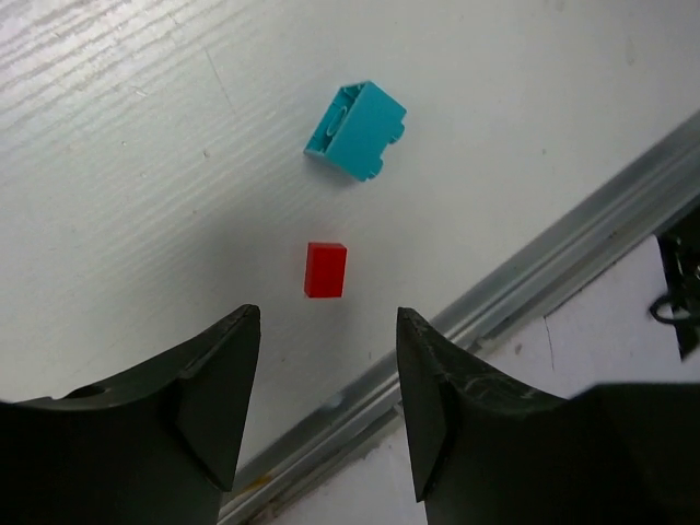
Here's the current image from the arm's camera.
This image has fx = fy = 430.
As for the teal lego at 356,130 and the small flat red lego at 325,270, the farther away is the small flat red lego.
The small flat red lego at 325,270 measures 0.7 inches across.
The 3D distance between the teal lego at 356,130 and the small flat red lego at 325,270 comes to 2.6 inches.
